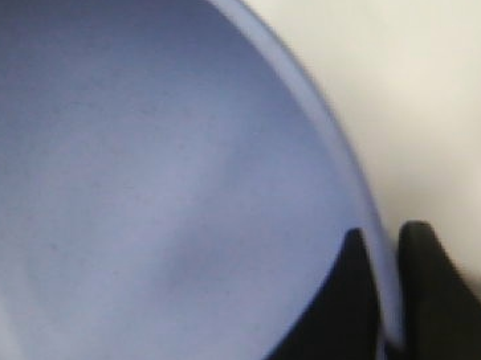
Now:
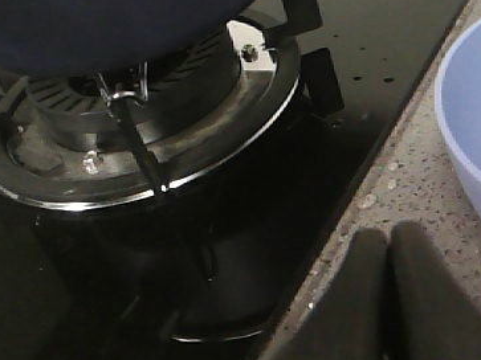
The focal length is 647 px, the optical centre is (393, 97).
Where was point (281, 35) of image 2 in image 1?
out of view
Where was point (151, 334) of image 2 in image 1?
out of view
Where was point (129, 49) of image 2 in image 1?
out of view
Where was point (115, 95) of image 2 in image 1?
out of view
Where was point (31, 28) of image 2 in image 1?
out of view
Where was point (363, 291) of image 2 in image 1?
on the gripper
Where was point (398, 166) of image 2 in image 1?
out of view
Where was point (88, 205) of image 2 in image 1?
out of view
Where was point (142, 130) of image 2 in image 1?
out of view
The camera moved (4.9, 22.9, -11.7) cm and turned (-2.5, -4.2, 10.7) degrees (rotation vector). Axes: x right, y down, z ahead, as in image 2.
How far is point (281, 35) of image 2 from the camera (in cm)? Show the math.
In image 1: out of view, so can't triangulate
Estimated depth ~ 38.7 cm
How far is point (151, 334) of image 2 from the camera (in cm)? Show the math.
In image 1: out of view, so can't triangulate
Estimated depth ~ 24.9 cm
